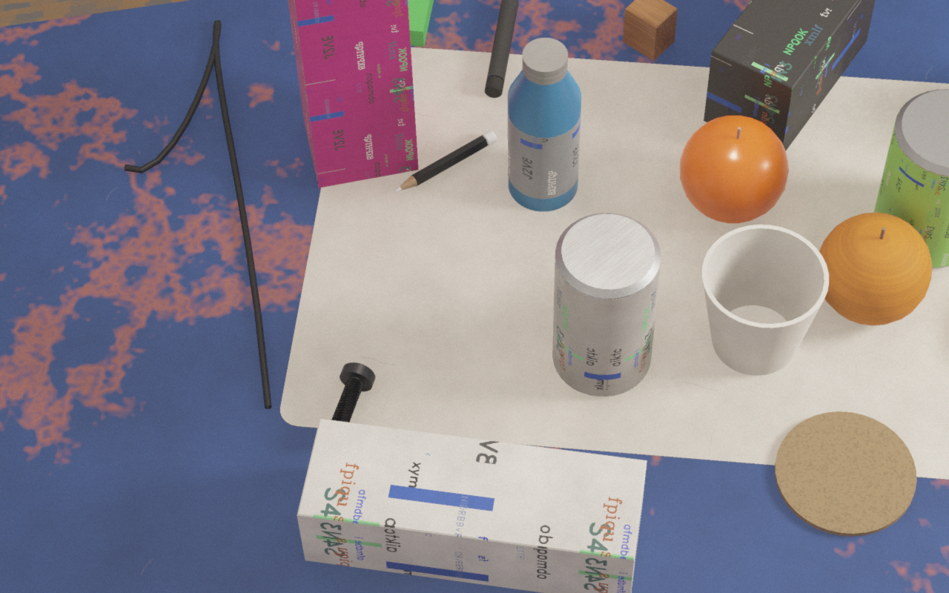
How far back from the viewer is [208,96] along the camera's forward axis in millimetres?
1517

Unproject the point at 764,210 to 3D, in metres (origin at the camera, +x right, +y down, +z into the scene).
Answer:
(0.199, -0.059, 1.413)

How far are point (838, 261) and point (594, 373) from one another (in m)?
0.178

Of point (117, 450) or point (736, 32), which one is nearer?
point (117, 450)

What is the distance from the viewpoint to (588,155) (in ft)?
4.853

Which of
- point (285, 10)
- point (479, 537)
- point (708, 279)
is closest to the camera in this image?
point (479, 537)

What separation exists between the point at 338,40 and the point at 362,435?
0.263 metres

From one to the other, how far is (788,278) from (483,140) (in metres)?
0.251

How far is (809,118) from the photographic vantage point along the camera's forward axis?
149.4cm

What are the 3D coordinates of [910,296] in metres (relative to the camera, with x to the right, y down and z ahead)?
(0.285, 0.000, 1.347)

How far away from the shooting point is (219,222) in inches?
57.13

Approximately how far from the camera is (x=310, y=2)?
4.299 feet

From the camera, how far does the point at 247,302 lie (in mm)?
1411

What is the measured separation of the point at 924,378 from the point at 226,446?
46.4 cm

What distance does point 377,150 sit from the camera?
4.740 feet

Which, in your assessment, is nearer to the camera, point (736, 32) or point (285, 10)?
point (736, 32)

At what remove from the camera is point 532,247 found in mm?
1433
